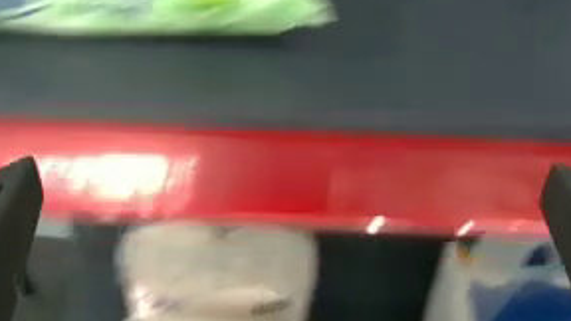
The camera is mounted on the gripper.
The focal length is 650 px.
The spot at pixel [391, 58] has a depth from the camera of 294mm.
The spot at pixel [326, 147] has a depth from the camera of 255mm.
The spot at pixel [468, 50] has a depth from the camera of 301mm.
